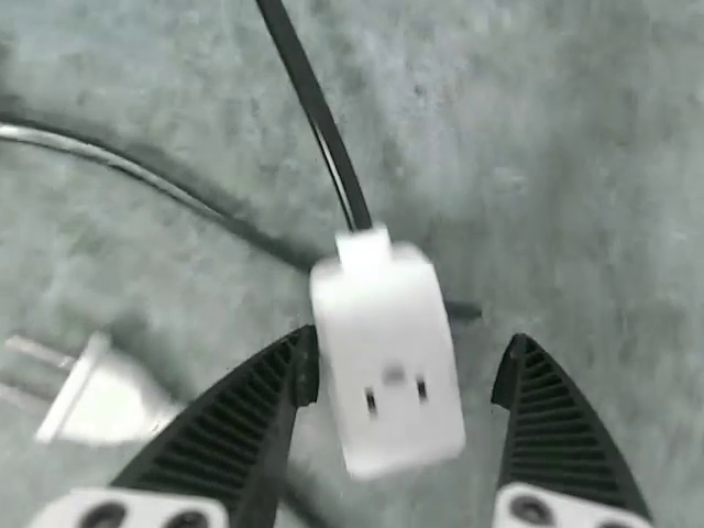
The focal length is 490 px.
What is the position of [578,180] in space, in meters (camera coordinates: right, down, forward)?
(0.061, -0.024, 0.141)

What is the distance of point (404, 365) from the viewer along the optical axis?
0.364 feet

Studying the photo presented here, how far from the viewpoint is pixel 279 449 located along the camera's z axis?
0.319 ft

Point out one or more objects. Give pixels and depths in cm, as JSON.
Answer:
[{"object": "blurred plug", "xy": [94, 396], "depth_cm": 11.6}, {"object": "white outlet socket", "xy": [385, 363], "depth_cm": 11.1}]

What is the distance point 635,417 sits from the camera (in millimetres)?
150

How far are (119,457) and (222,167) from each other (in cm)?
8.0

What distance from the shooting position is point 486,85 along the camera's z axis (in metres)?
0.14

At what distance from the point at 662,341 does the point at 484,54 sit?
0.325ft

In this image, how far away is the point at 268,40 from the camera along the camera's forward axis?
12.7 centimetres

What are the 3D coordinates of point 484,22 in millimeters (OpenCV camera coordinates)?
(33, -65, 134)

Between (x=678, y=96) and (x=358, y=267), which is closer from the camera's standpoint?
(x=358, y=267)

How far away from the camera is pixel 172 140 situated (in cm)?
12.5

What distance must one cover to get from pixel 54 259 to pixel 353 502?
0.10m

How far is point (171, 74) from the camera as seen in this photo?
4.87 inches

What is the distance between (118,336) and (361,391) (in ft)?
0.21

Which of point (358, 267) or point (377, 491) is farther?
point (377, 491)

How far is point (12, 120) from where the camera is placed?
11.9 centimetres
